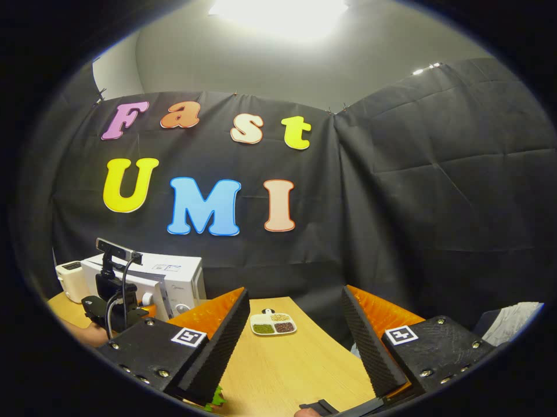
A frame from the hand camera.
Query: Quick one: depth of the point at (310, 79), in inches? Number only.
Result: 55.9
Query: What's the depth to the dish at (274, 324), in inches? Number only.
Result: 20.8
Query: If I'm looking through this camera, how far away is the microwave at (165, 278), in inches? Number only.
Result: 15.8
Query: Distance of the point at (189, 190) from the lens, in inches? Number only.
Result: 32.6
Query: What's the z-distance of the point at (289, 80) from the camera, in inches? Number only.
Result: 55.2
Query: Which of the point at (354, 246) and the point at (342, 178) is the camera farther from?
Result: point at (342, 178)
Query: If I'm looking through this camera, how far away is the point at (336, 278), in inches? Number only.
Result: 36.4
